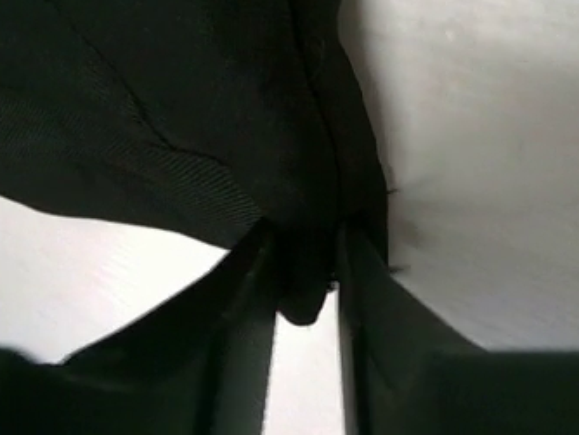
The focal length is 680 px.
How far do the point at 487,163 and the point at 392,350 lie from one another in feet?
0.196

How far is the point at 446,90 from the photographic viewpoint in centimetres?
12.3

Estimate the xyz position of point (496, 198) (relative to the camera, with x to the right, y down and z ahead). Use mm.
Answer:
(40, -4, 130)

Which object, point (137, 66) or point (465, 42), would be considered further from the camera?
point (137, 66)

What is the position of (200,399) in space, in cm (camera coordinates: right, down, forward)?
(-0.9, 1.9, 7.5)

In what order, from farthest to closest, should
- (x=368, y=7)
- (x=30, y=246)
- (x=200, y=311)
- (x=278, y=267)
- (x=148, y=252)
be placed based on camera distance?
1. (x=30, y=246)
2. (x=148, y=252)
3. (x=278, y=267)
4. (x=368, y=7)
5. (x=200, y=311)

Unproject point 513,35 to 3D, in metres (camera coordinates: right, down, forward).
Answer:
(0.037, -0.030, 0.109)

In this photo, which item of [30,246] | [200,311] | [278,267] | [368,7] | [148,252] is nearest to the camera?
[200,311]

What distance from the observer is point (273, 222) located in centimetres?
14.5

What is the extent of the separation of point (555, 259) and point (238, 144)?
68mm

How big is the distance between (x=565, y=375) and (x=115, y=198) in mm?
178

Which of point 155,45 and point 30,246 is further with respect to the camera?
point 30,246

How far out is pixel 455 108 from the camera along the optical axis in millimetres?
124

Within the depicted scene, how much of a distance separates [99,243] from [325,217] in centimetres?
11.9

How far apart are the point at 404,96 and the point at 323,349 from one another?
92 mm

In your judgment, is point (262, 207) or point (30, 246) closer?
point (262, 207)

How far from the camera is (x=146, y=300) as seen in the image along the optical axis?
0.240m

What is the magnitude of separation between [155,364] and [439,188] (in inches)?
3.15

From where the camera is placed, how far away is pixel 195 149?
0.520 ft

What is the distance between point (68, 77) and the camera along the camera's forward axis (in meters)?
0.167

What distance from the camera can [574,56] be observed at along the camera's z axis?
0.105 meters

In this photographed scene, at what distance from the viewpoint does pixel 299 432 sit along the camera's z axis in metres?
0.232

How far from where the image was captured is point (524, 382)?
3.3 centimetres
